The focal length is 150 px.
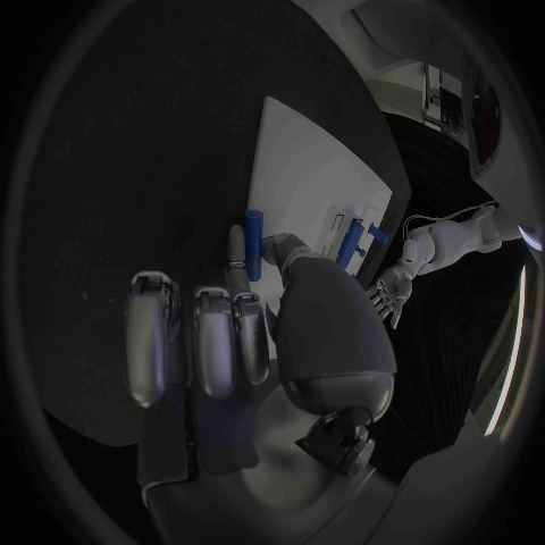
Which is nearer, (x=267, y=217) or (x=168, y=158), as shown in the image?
(x=168, y=158)

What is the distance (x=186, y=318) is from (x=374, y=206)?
352 mm

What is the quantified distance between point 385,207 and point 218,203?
0.397 m

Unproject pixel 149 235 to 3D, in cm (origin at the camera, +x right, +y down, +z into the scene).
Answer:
(-8.2, -2.0, 8.6)

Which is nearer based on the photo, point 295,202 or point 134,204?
point 134,204

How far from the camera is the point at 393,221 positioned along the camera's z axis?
43.7 cm

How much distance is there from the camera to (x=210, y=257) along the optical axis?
0.124 m

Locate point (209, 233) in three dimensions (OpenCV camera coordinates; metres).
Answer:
(-0.046, -0.024, 0.113)

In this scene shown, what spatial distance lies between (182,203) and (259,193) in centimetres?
5.8

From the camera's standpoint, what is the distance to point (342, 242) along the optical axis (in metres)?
0.210

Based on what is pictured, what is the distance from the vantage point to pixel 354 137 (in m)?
0.147

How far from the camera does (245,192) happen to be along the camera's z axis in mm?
113

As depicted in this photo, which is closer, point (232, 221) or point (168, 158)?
point (168, 158)

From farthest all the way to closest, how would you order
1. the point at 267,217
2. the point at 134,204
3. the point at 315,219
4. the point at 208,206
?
the point at 315,219 > the point at 267,217 > the point at 208,206 > the point at 134,204

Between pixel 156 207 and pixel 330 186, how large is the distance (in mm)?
173

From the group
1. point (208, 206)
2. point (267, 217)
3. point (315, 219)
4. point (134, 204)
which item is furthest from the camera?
point (315, 219)

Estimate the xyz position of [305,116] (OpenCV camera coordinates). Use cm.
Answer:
(3.2, -10.6, 10.3)

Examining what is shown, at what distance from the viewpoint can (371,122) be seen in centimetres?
14.9

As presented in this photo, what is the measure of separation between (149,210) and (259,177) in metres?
0.080

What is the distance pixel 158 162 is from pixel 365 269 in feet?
1.768

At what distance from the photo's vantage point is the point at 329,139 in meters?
0.128

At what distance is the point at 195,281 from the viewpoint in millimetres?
126

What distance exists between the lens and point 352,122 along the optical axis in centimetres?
13.3
